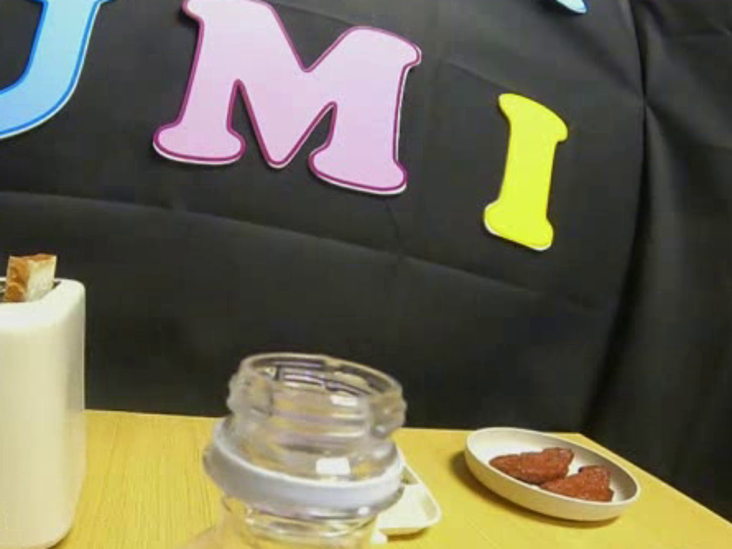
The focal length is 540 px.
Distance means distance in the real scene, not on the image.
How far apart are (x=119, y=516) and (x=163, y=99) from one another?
0.527 meters

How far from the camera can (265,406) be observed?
0.283 feet

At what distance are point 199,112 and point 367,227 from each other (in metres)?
0.274

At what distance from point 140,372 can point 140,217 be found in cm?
20.8

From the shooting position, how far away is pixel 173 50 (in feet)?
1.937

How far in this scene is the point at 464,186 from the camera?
81.0 cm

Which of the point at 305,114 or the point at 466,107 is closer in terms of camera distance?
the point at 305,114

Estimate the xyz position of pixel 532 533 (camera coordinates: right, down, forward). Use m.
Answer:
(0.150, 0.232, 0.386)

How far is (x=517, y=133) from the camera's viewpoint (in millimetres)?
872

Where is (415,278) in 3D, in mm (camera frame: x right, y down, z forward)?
(70, 5, 766)

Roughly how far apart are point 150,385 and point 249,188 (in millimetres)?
298

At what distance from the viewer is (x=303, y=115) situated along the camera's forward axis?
0.673 metres

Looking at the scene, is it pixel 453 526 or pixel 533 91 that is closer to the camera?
pixel 453 526

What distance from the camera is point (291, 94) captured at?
66.5 cm

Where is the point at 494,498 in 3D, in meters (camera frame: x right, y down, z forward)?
(0.127, 0.226, 0.448)

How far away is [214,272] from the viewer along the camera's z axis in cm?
62.0

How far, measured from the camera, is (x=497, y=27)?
0.867 metres

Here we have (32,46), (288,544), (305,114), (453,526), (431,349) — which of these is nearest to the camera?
(288,544)

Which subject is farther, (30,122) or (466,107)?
(466,107)

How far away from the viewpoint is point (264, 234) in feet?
2.135

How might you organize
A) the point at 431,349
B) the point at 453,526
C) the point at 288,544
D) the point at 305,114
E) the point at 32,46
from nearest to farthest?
the point at 288,544 → the point at 453,526 → the point at 32,46 → the point at 305,114 → the point at 431,349

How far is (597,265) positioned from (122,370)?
86.5cm
